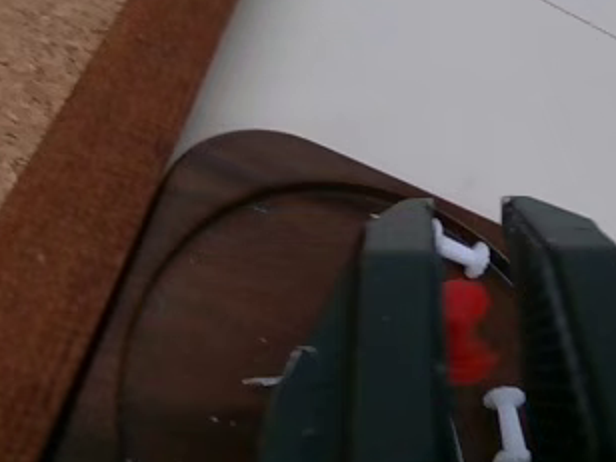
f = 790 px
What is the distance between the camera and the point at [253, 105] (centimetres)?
16.9 centimetres
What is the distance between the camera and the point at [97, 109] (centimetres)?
13.5 centimetres
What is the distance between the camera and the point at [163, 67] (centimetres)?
14.6 centimetres
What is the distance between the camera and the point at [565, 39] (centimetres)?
25.2 centimetres
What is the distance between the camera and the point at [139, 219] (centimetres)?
12.7 centimetres
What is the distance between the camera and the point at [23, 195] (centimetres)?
12.1 centimetres
